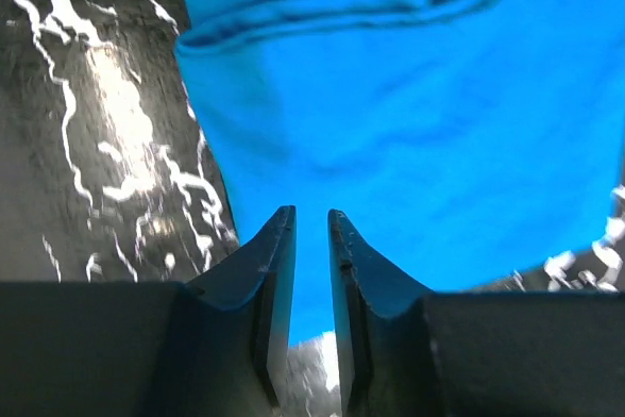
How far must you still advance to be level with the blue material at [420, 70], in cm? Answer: 7.7 centimeters in the pointing direction.
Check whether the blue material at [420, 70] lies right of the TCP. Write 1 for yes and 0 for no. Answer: 1
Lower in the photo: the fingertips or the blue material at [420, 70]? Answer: The fingertips are lower in the photo.
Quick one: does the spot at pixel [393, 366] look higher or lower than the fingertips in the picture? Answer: In the picture, the spot at pixel [393, 366] appears lower than the fingertips.
